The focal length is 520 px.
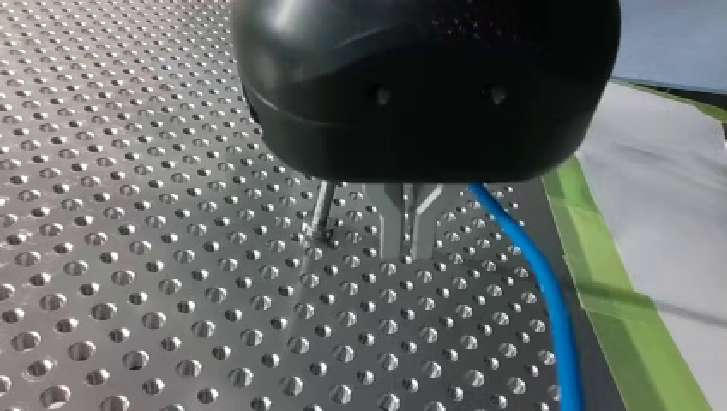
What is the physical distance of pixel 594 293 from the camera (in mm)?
304

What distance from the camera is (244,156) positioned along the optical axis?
32.4 cm

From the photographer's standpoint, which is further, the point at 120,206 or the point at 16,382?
the point at 120,206

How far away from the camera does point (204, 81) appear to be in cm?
38.8

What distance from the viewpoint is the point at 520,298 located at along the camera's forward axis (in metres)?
0.284

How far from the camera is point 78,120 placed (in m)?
0.311

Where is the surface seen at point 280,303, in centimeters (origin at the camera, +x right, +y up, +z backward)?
(-4.1, -3.8, -23.9)

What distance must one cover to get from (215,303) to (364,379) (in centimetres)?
7.3

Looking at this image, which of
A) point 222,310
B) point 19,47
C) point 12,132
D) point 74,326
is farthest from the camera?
point 19,47

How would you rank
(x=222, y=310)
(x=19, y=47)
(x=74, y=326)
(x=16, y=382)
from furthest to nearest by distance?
(x=19, y=47) > (x=222, y=310) > (x=74, y=326) > (x=16, y=382)

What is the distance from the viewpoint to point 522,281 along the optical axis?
0.969 feet

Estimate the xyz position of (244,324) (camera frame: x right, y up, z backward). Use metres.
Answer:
(-0.054, -0.044, -0.225)

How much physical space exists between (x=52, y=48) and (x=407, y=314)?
316 millimetres

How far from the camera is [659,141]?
0.554 meters

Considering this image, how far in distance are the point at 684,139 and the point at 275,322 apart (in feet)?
1.800

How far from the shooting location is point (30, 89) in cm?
32.3

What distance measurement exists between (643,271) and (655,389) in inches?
4.02

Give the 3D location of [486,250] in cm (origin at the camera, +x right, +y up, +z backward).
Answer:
(6.9, -1.7, -30.9)

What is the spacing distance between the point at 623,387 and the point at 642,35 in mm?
668

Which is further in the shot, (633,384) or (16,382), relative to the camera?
(633,384)

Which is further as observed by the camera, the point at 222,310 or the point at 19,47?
the point at 19,47

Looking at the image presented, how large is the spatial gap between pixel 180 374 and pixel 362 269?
0.104 metres

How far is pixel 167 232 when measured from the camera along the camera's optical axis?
0.844 feet
